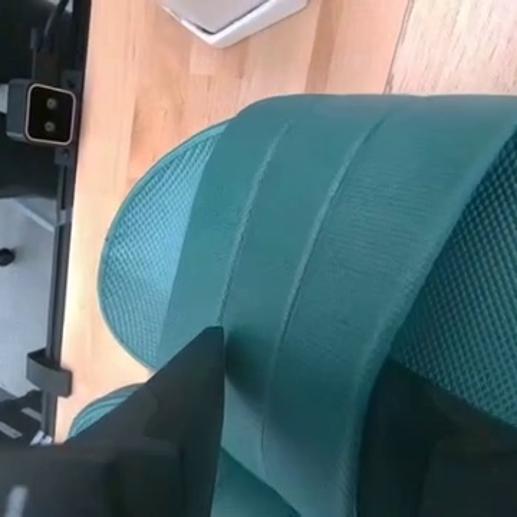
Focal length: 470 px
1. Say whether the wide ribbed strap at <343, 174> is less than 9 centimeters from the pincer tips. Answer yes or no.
Yes
